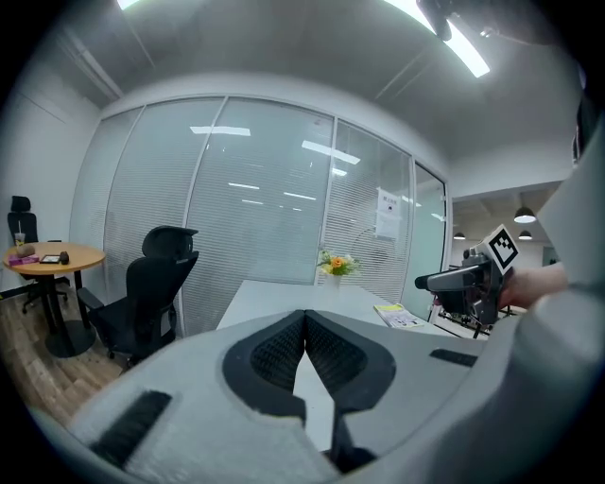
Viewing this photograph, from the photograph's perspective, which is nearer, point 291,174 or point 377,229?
point 291,174

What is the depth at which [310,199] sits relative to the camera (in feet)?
3.749

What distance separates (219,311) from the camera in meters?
1.001

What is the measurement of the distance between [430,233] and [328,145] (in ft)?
6.309

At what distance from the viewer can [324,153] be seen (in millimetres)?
1164

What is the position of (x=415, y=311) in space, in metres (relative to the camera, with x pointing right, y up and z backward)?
(1.866, -1.176, -1.863)

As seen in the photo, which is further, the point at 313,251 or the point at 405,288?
the point at 405,288

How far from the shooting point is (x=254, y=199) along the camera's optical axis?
3.438 ft

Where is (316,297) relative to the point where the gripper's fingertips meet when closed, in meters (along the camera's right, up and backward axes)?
(0.077, -0.314, -0.776)

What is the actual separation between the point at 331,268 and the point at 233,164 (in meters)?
1.082

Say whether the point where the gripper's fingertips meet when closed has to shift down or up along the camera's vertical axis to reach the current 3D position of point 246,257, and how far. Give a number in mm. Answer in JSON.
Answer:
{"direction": "down", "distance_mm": 75}

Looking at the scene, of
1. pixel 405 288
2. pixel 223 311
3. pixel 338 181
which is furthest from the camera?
pixel 405 288

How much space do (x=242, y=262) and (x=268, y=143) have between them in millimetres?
1012

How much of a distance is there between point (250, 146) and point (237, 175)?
0.913 feet

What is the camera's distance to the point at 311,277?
1.158m

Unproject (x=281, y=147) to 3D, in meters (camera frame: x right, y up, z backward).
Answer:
(-0.185, 0.792, -1.080)

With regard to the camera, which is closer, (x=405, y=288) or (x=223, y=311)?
(x=223, y=311)

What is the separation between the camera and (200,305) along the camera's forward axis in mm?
964

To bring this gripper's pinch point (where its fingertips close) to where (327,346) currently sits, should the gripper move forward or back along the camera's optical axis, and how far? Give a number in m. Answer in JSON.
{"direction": "back", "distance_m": 0.036}

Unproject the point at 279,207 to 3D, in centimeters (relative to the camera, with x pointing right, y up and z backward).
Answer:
(-18.6, 26.2, -109.0)

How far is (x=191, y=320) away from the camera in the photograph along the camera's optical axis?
0.942m

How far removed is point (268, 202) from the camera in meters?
1.071

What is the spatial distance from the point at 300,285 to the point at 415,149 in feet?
7.583

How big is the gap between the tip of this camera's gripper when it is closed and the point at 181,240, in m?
0.769

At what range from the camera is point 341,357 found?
0.202 ft

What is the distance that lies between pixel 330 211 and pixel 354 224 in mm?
264

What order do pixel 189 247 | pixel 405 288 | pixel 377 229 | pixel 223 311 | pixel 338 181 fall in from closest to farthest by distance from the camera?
pixel 189 247 < pixel 223 311 < pixel 338 181 < pixel 377 229 < pixel 405 288
